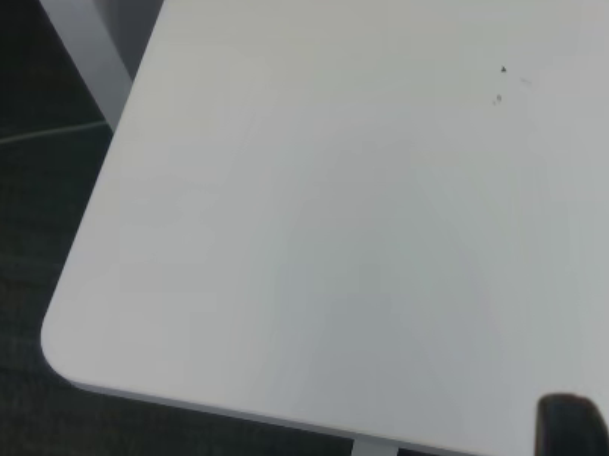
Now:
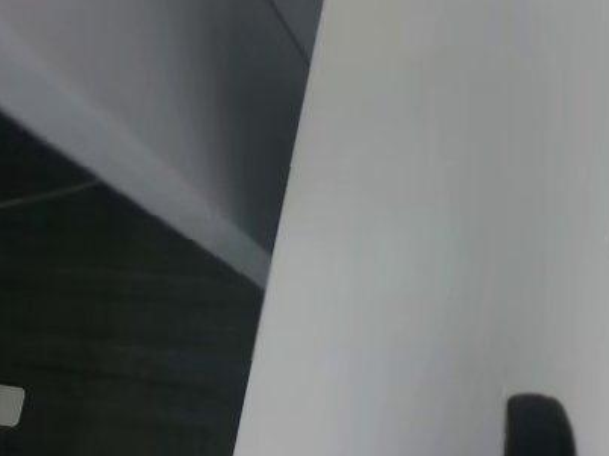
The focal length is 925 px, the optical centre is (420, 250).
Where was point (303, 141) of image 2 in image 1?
out of view
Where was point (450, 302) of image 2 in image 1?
[332, 104]
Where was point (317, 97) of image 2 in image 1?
out of view
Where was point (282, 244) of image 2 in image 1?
[160, 37]
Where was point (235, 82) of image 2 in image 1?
out of view
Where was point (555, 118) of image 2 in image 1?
out of view
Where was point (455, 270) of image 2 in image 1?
[340, 76]
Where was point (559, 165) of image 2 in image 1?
out of view
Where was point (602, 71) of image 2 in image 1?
out of view
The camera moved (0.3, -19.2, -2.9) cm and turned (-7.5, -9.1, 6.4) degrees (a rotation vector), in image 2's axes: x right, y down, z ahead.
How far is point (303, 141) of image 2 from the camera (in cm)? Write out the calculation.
Match in image 1: out of view, so can't triangulate
Depth by eye: about 63.0 cm
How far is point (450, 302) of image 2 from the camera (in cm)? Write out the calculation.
Match in image 1: (332, 104)
Lens distortion: small
Without the rotation = (332, 104) rotated by (7.5, 9.1, -6.4) degrees = (456, -20)
Shift in y = -20 - 302 = -322 px
Pixels from centre = -20 - 250 = -270 px
Depth = (focal length * move down - pixels from centre * move ahead) / shift = (925 * (-19.2) - (-270) * (-2.9)) / (-322) = (-17760 - 783) / (-322) = -18543 / (-322) = 57.6 cm
